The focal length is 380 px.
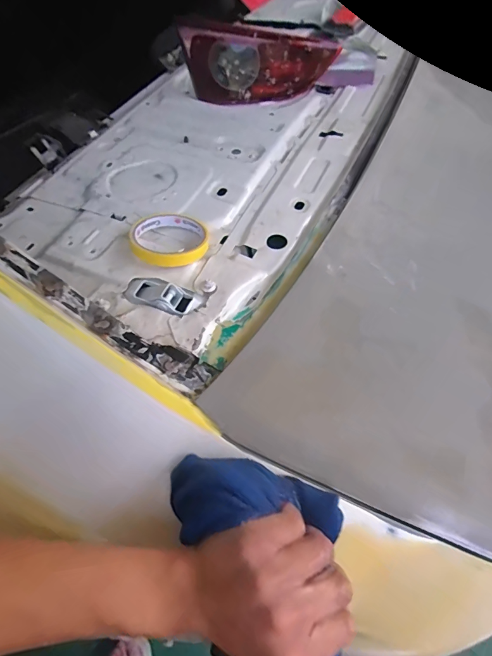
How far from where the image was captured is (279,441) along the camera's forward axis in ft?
1.112

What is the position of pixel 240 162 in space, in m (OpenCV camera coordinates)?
(-0.008, -0.237, 0.549)

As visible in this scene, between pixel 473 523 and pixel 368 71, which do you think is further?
pixel 368 71

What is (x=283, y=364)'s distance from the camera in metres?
0.353

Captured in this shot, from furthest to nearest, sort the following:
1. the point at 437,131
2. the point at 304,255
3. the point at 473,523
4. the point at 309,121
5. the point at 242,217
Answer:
the point at 309,121 → the point at 437,131 → the point at 242,217 → the point at 304,255 → the point at 473,523

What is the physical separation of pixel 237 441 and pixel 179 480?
0.191 ft

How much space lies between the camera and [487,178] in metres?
0.511

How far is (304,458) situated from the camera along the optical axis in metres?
0.337

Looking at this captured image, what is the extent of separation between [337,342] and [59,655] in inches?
49.41

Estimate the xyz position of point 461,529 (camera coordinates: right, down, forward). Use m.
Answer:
(0.184, 0.172, 0.327)

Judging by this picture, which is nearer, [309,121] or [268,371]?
[268,371]

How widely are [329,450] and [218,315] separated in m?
0.164

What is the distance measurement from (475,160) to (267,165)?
0.933ft

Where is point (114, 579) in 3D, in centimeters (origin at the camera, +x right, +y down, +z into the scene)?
(-9.0, 17.2, 26.2)

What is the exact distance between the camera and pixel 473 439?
35.4 cm

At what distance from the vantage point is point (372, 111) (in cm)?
61.3

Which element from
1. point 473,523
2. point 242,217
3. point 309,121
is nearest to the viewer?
point 473,523

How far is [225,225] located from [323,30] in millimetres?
621

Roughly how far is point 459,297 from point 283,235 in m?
0.207

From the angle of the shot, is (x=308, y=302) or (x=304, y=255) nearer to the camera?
(x=308, y=302)

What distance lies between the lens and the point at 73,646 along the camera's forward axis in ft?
3.463

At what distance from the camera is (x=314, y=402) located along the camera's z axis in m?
0.350

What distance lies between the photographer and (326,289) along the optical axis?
1.289ft
